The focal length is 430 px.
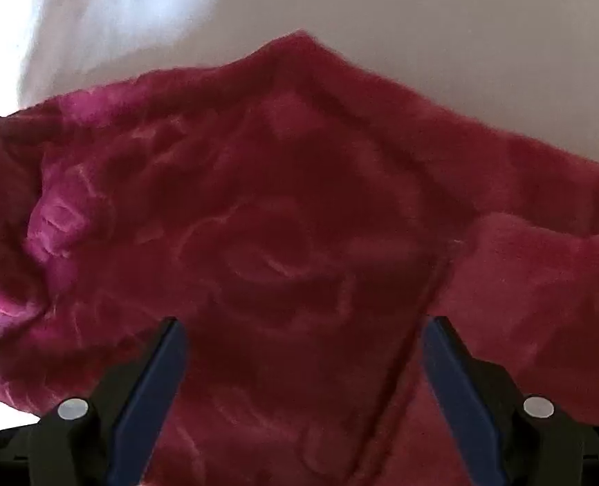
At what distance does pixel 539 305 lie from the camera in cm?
14.8

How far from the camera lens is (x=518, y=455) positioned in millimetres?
68

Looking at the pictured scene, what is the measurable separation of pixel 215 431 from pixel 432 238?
0.469 feet

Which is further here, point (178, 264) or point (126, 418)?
point (178, 264)

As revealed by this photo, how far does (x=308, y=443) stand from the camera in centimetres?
18.6

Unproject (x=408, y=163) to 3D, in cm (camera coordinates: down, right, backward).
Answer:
(-3.6, 4.9, -18.8)

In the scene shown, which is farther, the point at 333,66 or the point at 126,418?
the point at 333,66

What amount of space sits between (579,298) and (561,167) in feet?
0.193

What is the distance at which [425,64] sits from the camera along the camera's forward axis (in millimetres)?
226

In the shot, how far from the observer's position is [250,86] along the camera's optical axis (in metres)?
0.223

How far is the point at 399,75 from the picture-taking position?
0.230m

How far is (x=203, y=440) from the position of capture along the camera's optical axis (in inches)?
8.11

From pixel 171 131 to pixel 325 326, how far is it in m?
0.141

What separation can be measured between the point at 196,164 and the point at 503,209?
0.157m

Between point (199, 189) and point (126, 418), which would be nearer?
point (126, 418)

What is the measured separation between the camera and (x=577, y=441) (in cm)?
6.4

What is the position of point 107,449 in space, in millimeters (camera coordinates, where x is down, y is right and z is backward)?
(40, -37, -70)

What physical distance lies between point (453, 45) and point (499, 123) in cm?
5.5

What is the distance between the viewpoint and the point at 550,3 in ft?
0.662

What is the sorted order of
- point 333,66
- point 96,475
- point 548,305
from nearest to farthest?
point 96,475
point 548,305
point 333,66

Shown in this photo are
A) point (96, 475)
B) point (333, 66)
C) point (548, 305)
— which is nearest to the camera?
point (96, 475)

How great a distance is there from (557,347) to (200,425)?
0.172 metres

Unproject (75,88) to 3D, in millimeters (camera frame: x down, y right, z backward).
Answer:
(-131, -194, -317)
